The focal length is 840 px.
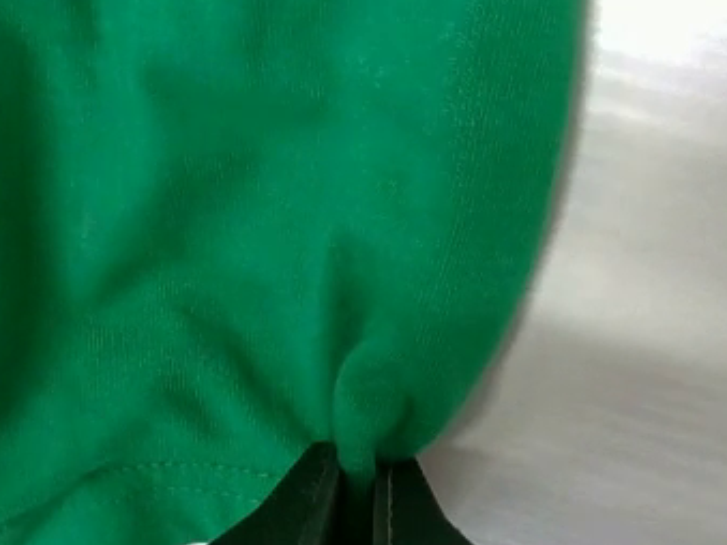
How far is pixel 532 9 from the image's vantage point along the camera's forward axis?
0.104 metres

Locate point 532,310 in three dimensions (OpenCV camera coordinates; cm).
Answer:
(2.4, 0.5, 11.8)

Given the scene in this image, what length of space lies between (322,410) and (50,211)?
6.0cm

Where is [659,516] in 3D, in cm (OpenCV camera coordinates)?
(4.6, 3.8, 12.5)

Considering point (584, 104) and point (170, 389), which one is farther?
point (170, 389)

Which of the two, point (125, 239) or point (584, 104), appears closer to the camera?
point (584, 104)

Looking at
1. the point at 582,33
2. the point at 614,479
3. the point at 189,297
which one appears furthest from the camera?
the point at 189,297

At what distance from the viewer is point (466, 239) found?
0.384 ft

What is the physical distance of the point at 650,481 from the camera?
12.3cm

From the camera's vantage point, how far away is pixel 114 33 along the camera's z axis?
0.444 ft

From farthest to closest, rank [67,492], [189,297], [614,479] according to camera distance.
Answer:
[67,492], [189,297], [614,479]

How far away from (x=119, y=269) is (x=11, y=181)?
0.97 inches

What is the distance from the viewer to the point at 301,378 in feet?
0.468

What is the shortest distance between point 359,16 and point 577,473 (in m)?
0.074

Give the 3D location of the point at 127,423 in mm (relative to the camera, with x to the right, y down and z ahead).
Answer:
(-45, 29, 160)

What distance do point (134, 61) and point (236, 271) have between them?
3.6 centimetres

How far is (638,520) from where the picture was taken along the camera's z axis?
127 millimetres

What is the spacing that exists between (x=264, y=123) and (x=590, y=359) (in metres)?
0.059

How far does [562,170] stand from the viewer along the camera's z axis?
0.359 feet

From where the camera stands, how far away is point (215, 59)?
126 mm

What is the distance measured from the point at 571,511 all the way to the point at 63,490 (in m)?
0.105

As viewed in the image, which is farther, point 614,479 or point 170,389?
point 170,389

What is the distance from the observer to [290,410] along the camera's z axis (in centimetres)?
14.7
